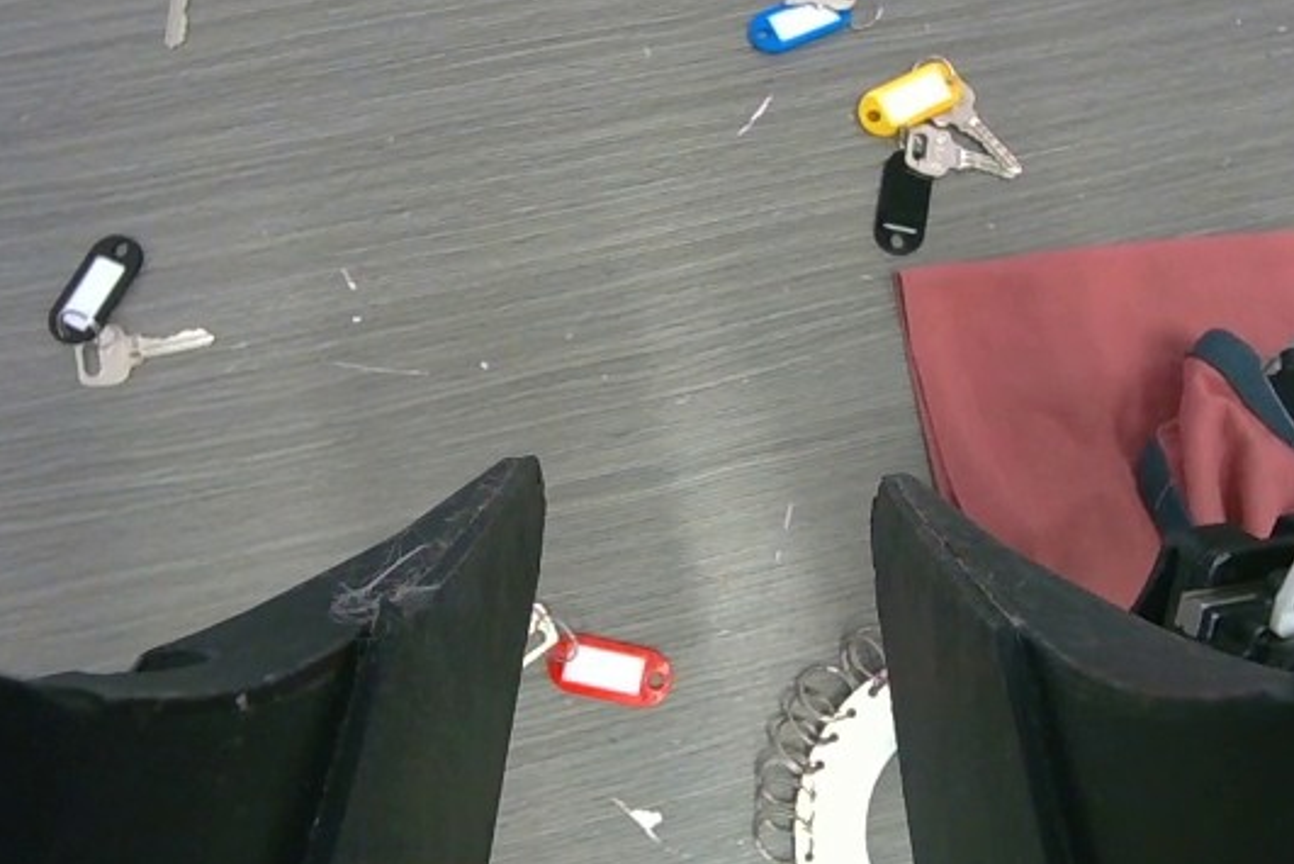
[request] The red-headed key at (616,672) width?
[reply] 0.9 in
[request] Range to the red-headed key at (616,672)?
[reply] 14.5 in
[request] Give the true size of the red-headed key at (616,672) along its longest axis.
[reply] 1.9 in
